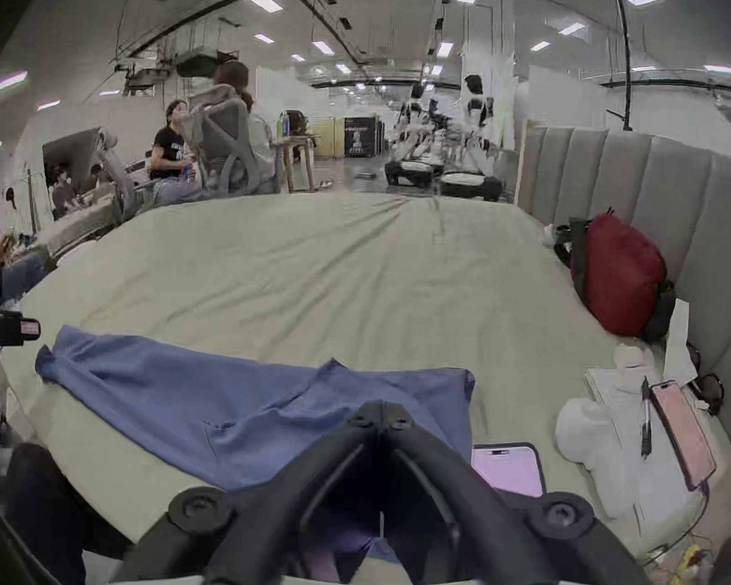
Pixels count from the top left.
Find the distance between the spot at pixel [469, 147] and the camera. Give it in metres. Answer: 2.513 metres.
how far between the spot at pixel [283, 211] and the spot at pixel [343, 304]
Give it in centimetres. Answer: 58.4 centimetres.
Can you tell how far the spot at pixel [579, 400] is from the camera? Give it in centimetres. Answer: 19.5 centimetres.
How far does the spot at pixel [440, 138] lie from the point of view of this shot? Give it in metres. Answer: 3.358 metres.
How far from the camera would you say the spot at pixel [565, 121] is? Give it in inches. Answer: 74.4 inches.
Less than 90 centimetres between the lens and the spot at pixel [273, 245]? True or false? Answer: True.
